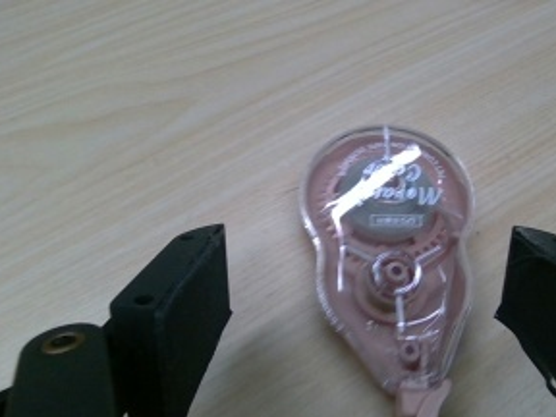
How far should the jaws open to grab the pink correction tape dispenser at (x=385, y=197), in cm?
The real-world width of the pink correction tape dispenser at (x=385, y=197) is close to 4.2 cm.
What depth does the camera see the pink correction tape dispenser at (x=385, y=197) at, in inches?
From where the picture was taken, the pink correction tape dispenser at (x=385, y=197) is about 5.1 in away.
